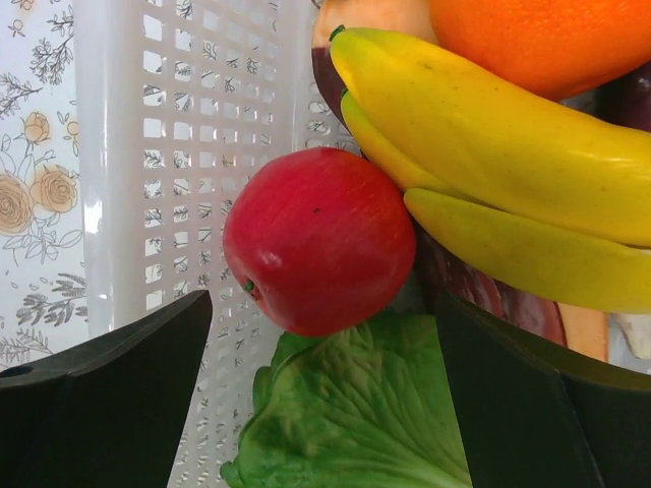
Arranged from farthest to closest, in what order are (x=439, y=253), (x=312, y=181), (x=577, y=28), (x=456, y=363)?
(x=439, y=253) → (x=312, y=181) → (x=456, y=363) → (x=577, y=28)

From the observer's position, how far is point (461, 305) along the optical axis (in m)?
0.124

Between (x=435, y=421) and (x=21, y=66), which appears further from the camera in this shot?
(x=21, y=66)

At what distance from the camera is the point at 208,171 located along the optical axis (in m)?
0.162

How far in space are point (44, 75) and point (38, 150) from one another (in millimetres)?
45

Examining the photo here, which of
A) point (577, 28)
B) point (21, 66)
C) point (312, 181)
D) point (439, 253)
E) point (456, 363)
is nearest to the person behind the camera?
point (577, 28)

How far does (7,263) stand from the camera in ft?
0.884

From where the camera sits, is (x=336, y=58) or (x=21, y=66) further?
(x=21, y=66)

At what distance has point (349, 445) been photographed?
15.8 centimetres

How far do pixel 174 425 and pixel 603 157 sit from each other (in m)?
0.137

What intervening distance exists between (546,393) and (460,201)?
0.070 meters

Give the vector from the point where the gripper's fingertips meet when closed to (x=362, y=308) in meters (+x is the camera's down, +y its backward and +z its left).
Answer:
(0.004, -0.006, -0.016)

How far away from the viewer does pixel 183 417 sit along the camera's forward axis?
121mm

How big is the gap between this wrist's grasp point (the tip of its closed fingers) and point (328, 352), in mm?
39

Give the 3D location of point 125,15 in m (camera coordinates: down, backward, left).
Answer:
(-0.069, -0.117, 0.059)

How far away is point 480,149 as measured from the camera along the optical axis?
113mm

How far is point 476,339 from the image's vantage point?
0.355ft

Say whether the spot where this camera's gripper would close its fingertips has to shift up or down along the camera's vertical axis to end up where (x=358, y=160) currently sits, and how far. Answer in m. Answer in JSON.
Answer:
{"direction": "up", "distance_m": 0.054}

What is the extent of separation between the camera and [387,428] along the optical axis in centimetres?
16.0

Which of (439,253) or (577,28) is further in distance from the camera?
(439,253)

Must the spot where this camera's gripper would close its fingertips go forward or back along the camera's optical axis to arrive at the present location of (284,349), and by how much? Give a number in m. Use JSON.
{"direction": "forward", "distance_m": 0.053}

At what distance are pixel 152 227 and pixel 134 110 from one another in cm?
3.9

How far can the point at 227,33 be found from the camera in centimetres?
15.7

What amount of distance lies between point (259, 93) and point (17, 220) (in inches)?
7.73

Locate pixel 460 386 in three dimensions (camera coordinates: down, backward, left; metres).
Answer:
(0.042, -0.121, -0.041)

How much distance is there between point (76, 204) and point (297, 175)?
17.7 centimetres

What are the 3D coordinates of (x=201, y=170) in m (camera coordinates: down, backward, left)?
(-0.031, -0.159, 0.049)
